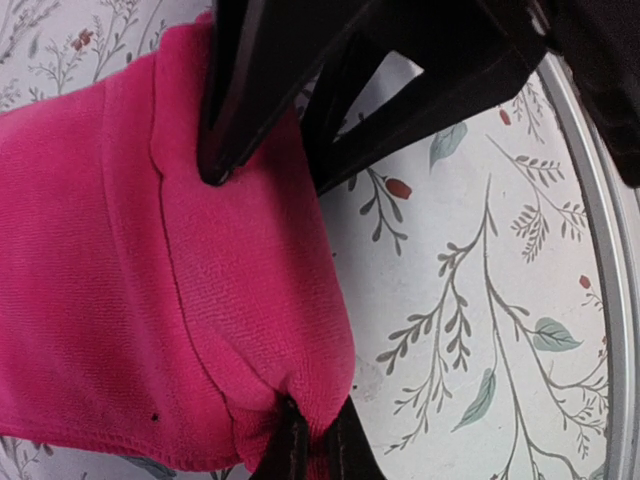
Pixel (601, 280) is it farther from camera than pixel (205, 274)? Yes
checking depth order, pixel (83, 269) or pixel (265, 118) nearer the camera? Pixel (265, 118)
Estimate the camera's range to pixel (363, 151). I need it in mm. 95 mm
